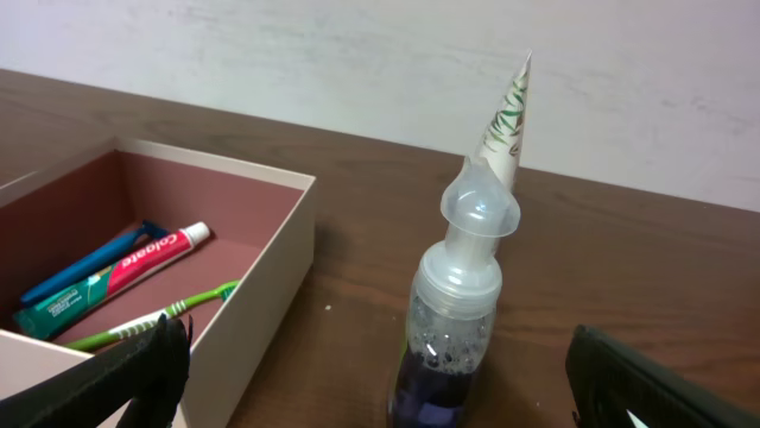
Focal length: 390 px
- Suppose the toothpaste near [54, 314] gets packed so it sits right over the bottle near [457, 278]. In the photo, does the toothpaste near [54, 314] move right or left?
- right
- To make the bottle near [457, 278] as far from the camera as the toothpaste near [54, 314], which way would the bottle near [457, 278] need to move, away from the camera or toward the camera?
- away from the camera
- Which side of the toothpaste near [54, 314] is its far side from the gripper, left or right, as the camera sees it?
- left
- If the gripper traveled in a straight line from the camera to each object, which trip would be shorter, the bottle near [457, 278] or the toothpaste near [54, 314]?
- the bottle
